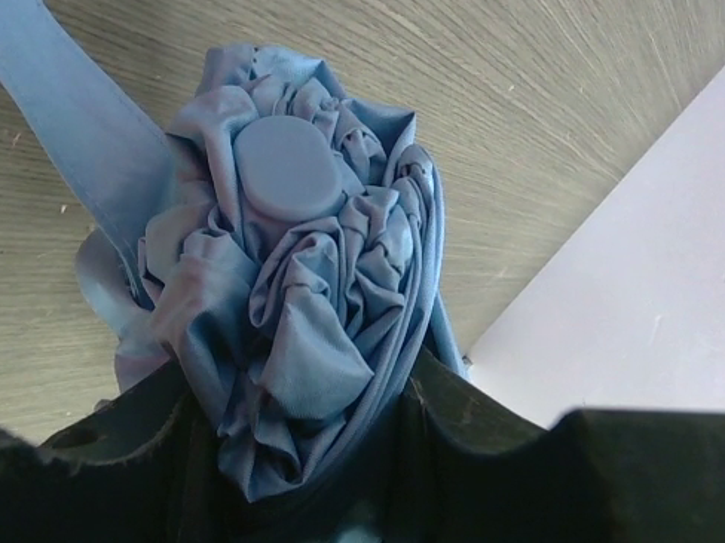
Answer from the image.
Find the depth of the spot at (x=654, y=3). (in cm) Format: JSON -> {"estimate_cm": 38.3}
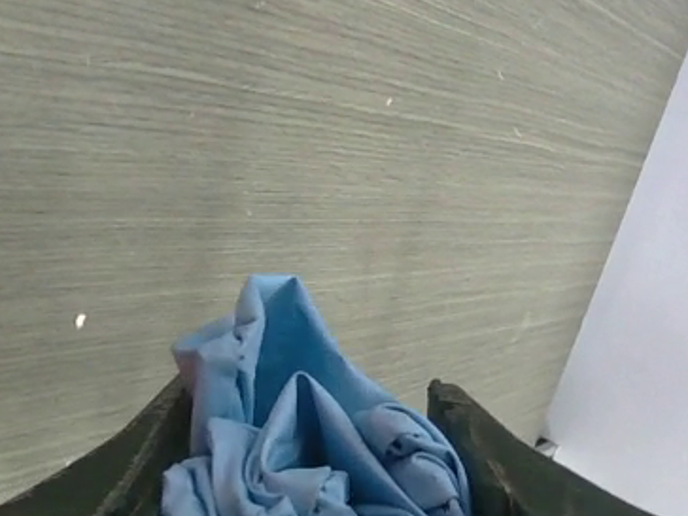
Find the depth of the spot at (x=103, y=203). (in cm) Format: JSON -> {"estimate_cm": 25.5}
